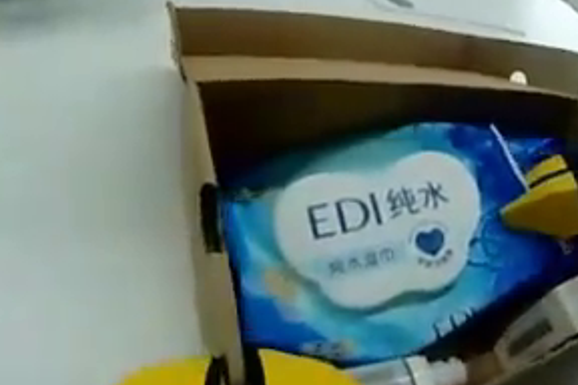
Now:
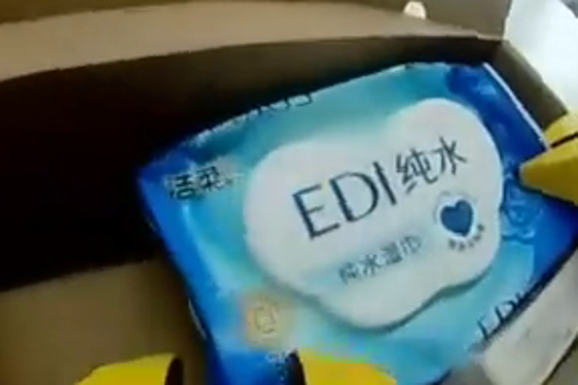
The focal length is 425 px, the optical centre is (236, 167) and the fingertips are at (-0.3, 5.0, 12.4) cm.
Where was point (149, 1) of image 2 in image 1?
[308, 53]
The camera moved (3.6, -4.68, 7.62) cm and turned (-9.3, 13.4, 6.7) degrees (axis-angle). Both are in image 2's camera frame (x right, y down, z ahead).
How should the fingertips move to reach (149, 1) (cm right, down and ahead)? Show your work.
Match in image 1: (308, 53)
Lens distortion: too large to triangulate
Depth by eye ≈ 26.0 cm
Right of the camera ≈ -5.7 cm
Down from the camera ≈ -11.0 cm
From the fingertips = (right, down, depth) − fingertips = (-5.7, -11.0, 26.0) − (-0.3, 5.0, 12.4) = (-5.4, -16.0, 13.6) cm
Would the fingertips close on that exact spot? no
